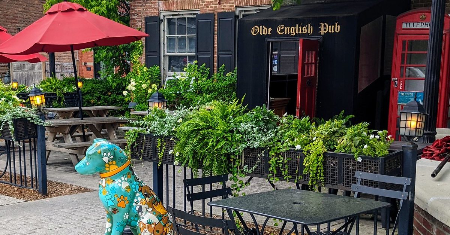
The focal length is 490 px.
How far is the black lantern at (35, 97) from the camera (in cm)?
825.8
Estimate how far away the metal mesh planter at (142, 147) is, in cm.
548.4
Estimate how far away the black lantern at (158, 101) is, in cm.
726.6
